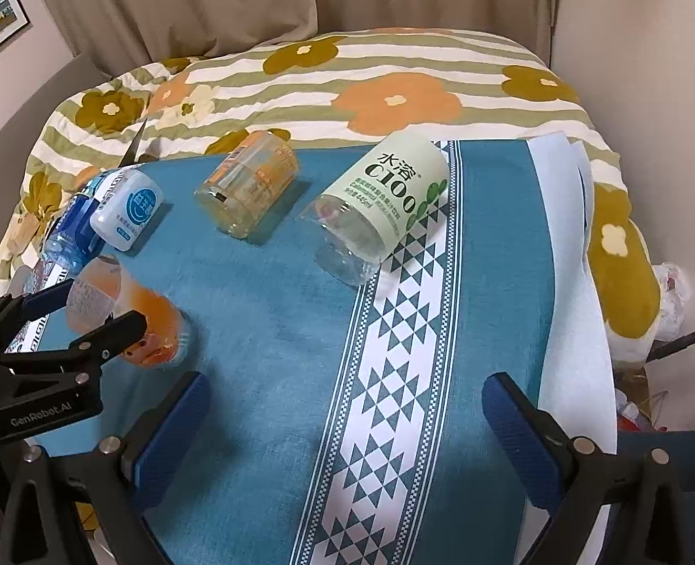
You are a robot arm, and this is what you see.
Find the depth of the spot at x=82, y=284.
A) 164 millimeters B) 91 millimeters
A
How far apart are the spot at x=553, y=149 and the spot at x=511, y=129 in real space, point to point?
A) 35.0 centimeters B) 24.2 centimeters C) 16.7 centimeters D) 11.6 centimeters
A
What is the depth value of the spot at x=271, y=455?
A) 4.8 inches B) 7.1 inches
B
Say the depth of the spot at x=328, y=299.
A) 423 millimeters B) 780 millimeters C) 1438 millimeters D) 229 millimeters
D
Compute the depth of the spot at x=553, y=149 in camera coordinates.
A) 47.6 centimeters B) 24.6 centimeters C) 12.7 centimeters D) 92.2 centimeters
B
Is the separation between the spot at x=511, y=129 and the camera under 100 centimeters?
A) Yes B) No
A
